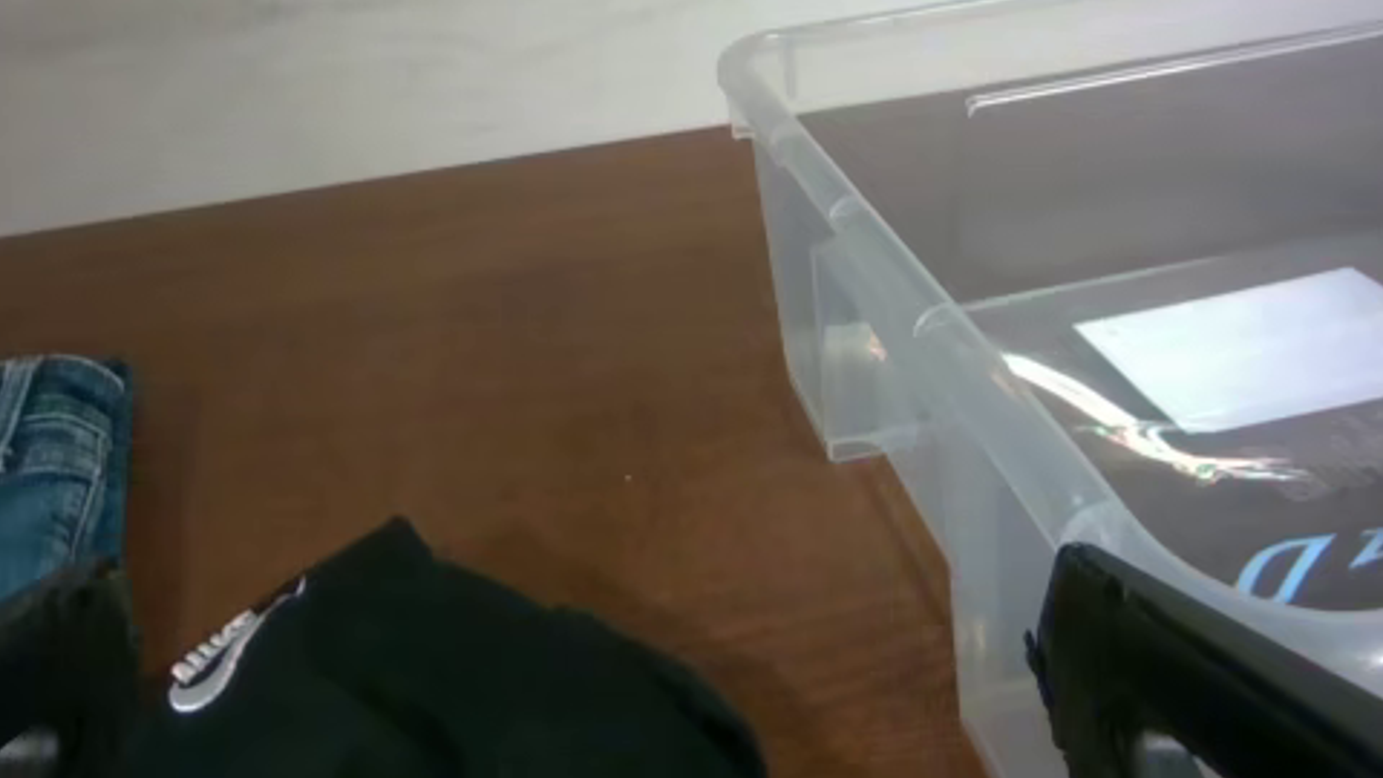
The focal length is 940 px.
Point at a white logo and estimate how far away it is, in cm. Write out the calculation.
Position in the image: (206, 669)
Endpoints: (172, 705), (286, 591)
Size in pixels = √((286 - 172)² + (705 - 591)²) = 161 px
Real size ≈ 4.2 cm
Distance from the camera = focal length × real size / size in pixels = 940 × 4.2 / 161 = 24.5 cm
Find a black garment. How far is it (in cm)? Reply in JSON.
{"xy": [410, 681], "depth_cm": 23.7}
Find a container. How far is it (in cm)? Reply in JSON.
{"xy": [1142, 185], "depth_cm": 38.2}
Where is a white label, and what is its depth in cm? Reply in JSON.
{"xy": [1306, 344], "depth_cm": 35.1}
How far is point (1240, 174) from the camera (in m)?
0.384
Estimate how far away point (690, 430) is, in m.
0.372
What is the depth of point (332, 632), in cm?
24.9
